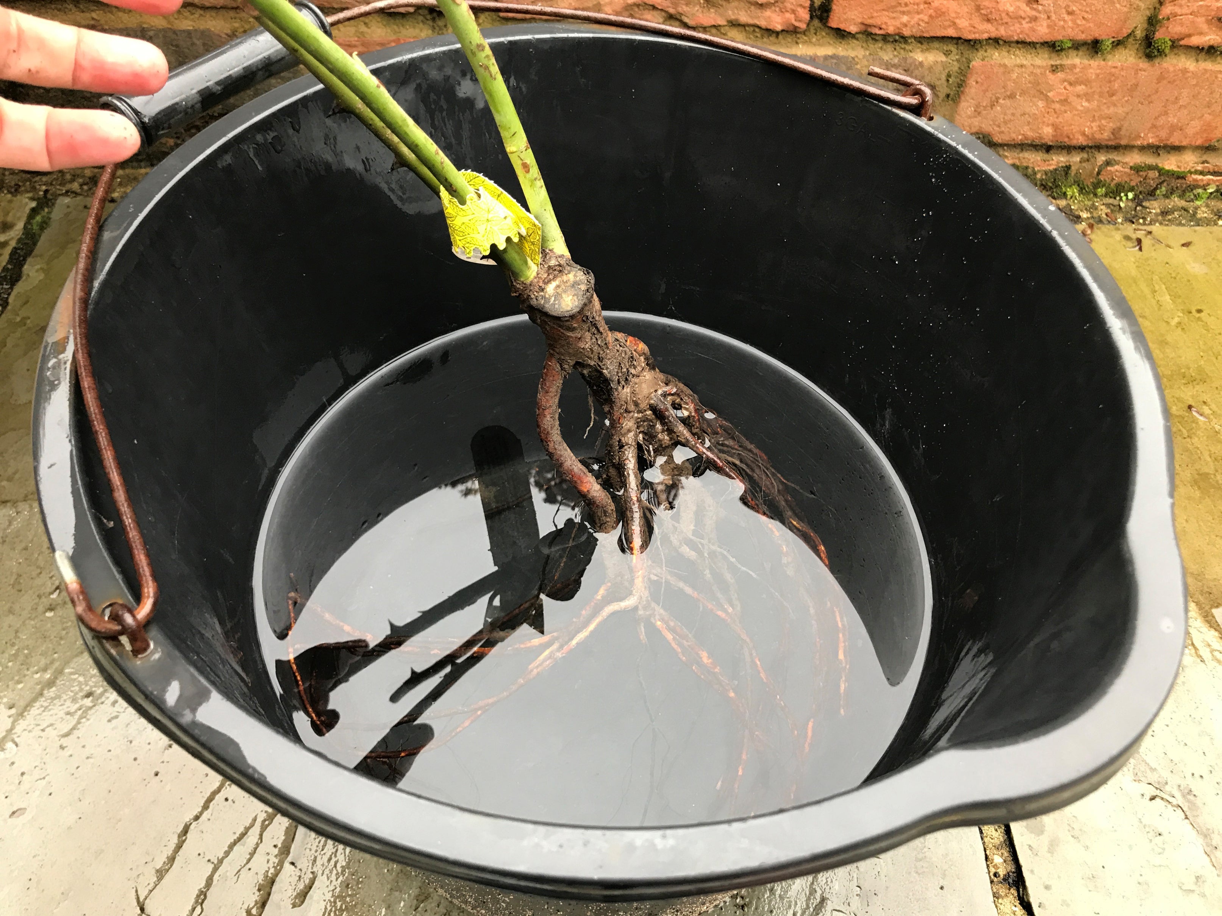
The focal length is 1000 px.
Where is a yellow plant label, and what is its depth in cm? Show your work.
Location: (489, 221)
Edges: (441, 200), (539, 244)
Apparent size = √((539 - 441)² + (244 - 200)²) = 107 px
True size ≈ 3.0 cm
Distance = focal length · true size / apparent size = 1000 · 3.0 / 107 = 28.0 cm
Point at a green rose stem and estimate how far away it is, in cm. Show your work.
Location: (356, 106)
Edges: (260, 16), (440, 189)
Apparent size = √((440 - 260)² + (189 - 16)²) = 250 px
True size ≈ 6.6 cm
Distance = focal length · true size / apparent size = 1000 · 6.6 / 250 = 26.4 cm
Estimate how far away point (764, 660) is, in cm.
37.0
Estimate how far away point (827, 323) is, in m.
0.41
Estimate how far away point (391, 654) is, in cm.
37.1
